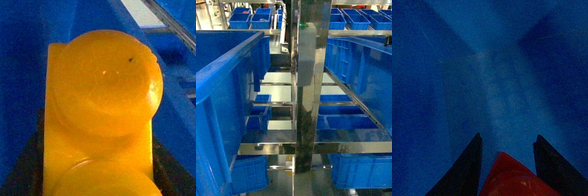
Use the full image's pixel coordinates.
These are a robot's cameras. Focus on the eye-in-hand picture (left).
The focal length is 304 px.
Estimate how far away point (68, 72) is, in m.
0.071
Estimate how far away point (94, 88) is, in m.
0.068
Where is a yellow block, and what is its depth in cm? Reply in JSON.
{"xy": [105, 85], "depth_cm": 6.8}
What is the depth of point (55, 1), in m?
0.471
